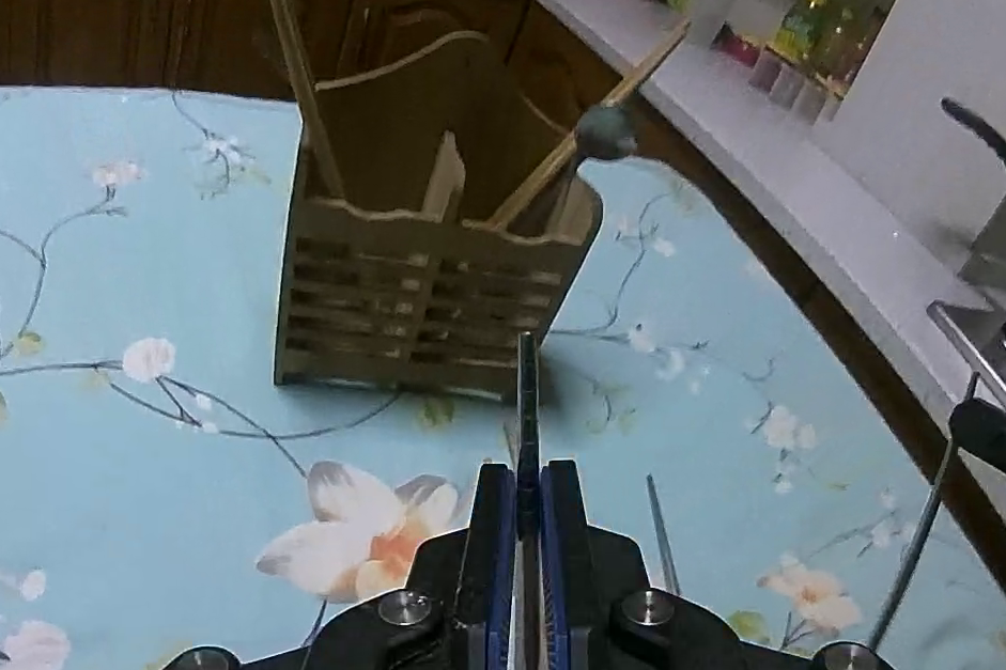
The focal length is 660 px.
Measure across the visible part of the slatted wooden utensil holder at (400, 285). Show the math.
True size ~ 18.9 cm
Opposite edges: (432, 388), (454, 35)
Size in the image = sqrt((454 - 432)**2 + (388 - 35)**2) = 354 px
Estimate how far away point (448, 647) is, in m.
0.07
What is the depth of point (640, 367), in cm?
45.6
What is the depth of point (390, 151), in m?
0.33
